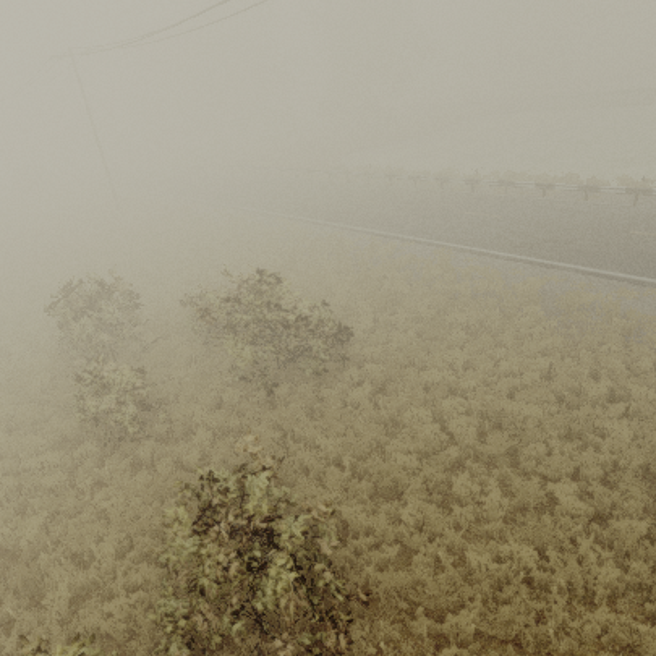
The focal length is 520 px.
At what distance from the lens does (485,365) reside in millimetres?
14021

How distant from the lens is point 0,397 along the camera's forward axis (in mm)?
15924

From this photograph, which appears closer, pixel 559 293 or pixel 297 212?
pixel 559 293

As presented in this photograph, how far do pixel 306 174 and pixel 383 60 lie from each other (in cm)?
1847

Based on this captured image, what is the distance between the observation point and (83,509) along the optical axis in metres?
11.5

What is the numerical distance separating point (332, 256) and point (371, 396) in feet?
32.4

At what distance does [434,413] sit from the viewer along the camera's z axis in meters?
12.8

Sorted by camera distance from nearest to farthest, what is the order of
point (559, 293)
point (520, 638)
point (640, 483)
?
point (520, 638) < point (640, 483) < point (559, 293)

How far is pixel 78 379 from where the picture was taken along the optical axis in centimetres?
1241

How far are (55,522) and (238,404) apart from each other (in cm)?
515

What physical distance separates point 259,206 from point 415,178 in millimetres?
9984

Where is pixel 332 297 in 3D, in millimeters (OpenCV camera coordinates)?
(110, -1161, 18569)

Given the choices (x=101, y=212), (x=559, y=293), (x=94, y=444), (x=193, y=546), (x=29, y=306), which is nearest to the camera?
(x=193, y=546)

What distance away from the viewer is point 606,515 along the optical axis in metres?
10.2

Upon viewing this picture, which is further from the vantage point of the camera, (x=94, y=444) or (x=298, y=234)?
(x=298, y=234)

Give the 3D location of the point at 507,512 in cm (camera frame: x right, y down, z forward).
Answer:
(319, 329, 1019)

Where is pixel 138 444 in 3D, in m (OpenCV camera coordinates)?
(-4.84, 2.93, 12.98)

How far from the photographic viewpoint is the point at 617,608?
864 centimetres

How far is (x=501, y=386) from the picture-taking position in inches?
521

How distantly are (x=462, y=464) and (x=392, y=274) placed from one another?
31.8 ft

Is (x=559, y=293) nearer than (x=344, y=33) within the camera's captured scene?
Yes

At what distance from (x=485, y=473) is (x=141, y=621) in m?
7.00
